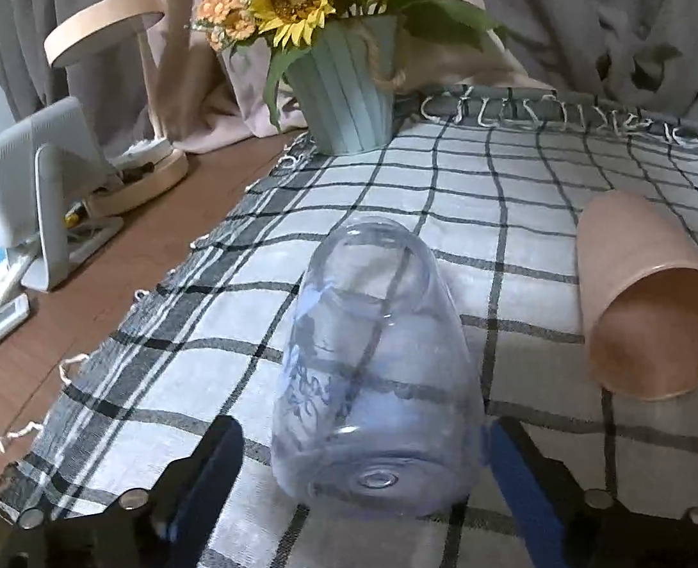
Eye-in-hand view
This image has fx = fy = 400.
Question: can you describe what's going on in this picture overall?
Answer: a gripper is reaching toward a clear plastic container lying on a black and white checked cloth, with a pinkish cup on its side to the right. behind them there's a pale blue-green pot of flowers, including a sunflower. off to the left, a white device on a stand and a round lamp sit on a brown wooden surface, with grey curtains at the back.

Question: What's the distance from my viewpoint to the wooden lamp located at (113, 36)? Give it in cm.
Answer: about 38.4 cm

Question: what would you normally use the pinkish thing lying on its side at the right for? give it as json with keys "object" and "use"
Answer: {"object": "cup", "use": "holding drinks"}

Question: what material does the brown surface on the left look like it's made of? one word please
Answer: wood

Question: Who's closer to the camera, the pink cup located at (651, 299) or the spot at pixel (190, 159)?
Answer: the pink cup located at (651, 299)

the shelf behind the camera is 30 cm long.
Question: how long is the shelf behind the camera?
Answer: 30 cm

